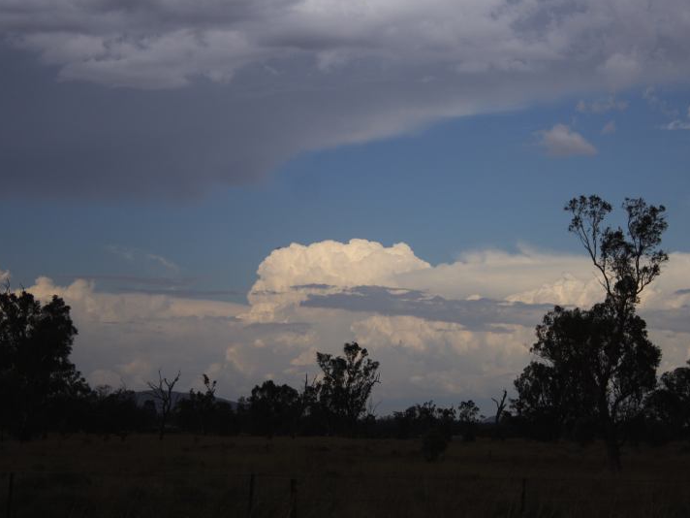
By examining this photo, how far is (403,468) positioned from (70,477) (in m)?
16.5

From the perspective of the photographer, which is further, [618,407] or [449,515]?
[618,407]

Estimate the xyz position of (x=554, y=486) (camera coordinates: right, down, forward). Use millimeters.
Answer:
(6512, 7053, 27360)

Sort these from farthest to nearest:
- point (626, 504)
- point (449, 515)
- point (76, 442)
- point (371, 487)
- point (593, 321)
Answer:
1. point (76, 442)
2. point (593, 321)
3. point (371, 487)
4. point (626, 504)
5. point (449, 515)

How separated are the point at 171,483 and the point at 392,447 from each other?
37814 mm

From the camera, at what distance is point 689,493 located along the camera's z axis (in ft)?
88.1

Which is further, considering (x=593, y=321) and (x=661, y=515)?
(x=593, y=321)

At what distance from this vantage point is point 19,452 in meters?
44.1

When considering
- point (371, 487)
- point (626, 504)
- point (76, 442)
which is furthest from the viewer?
point (76, 442)

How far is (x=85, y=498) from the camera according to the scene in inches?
794

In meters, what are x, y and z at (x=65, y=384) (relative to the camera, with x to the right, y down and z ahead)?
(-21.83, 9.81, 69.99)

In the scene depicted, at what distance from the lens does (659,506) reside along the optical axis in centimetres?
1854

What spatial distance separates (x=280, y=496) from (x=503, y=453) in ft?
120

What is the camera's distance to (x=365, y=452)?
53772 mm

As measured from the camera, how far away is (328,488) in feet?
82.6

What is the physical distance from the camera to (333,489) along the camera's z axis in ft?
80.8

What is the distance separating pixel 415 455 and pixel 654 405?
59.4 ft

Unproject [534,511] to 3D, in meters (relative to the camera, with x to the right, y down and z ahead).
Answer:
(4.01, 5.34, 18.66)

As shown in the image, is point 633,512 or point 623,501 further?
point 623,501

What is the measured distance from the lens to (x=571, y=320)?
4438 cm

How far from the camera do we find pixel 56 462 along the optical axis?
122 ft

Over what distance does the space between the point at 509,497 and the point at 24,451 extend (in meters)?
31.2

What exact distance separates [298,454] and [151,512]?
104 ft
